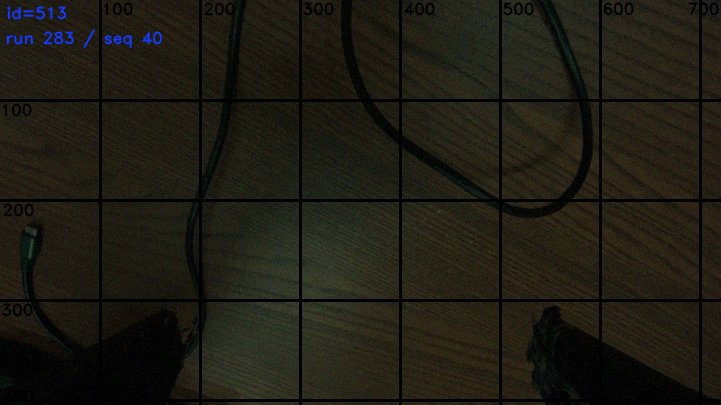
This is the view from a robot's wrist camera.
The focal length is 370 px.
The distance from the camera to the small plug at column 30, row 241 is 26.1 centimeters.
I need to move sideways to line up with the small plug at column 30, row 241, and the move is 24.0 centimeters to the left.
